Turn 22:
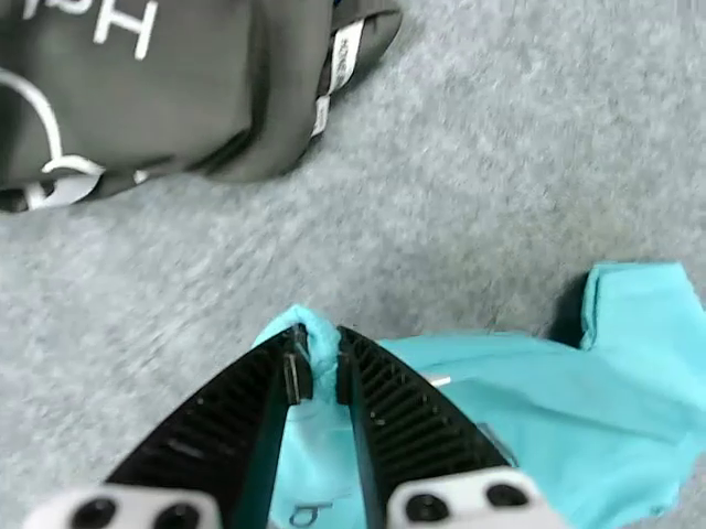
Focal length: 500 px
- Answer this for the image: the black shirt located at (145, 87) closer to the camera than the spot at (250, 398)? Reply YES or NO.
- NO
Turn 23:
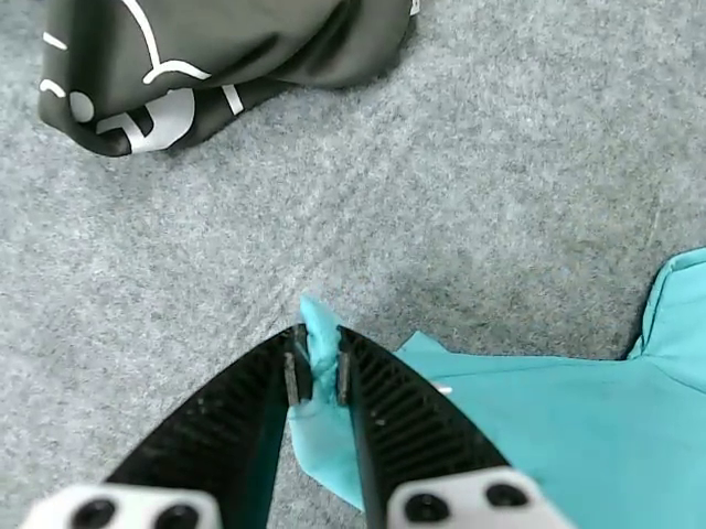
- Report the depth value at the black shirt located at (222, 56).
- ~0.170 m
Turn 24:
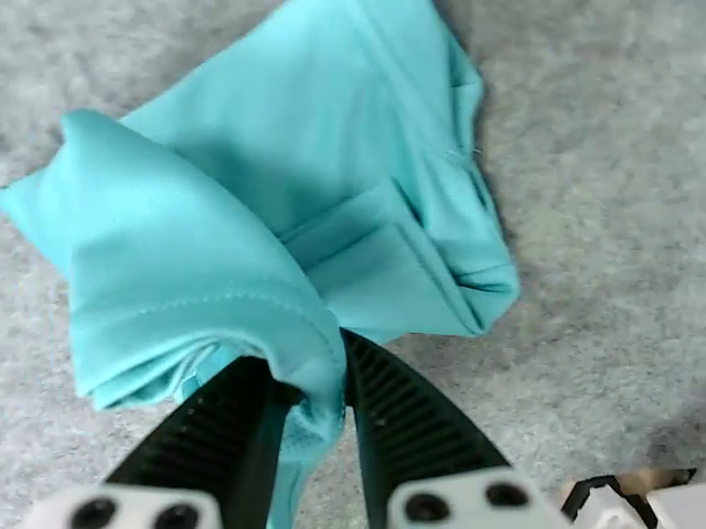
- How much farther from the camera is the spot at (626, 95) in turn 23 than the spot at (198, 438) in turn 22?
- 0.130 m
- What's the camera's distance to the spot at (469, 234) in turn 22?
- ~0.253 m
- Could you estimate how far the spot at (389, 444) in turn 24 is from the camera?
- ~0.087 m
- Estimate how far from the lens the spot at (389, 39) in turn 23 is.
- ~0.191 m
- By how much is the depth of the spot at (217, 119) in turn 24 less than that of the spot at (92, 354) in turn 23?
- 0.031 m
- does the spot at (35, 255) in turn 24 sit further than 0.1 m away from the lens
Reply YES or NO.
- YES
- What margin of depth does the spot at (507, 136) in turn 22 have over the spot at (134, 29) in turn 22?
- ~0.070 m
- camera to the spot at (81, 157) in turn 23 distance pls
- ~0.211 m
